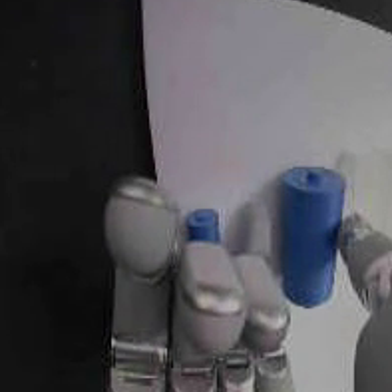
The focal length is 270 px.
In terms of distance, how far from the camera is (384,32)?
0.140 m

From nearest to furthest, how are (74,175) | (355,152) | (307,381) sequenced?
1. (74,175)
2. (355,152)
3. (307,381)

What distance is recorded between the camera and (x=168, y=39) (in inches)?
4.06

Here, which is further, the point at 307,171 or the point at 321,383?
the point at 321,383

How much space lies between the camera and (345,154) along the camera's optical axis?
153mm

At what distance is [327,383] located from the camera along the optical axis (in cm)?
23.3

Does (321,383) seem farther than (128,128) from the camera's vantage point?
Yes

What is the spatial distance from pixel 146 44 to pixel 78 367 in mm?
119

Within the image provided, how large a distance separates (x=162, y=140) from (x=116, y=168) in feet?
0.066

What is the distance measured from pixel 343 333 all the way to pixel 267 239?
145 millimetres

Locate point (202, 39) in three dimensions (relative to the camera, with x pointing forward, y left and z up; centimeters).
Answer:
(10.7, 0.1, 5.0)

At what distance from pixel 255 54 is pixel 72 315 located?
0.401 ft

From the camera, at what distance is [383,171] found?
0.171 m

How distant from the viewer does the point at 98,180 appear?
11.0 centimetres

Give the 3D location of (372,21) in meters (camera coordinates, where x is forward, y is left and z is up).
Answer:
(0.137, -0.099, 0.097)

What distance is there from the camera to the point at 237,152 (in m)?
0.127

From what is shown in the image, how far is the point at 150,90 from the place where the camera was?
107mm

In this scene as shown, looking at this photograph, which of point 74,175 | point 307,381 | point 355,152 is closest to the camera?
point 74,175

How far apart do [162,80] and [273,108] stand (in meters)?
0.054

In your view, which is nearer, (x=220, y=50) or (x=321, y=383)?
(x=220, y=50)

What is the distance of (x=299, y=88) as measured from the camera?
12.9 centimetres

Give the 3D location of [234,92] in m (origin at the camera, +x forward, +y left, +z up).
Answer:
(0.119, -0.015, 0.037)

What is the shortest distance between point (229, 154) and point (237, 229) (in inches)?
1.29
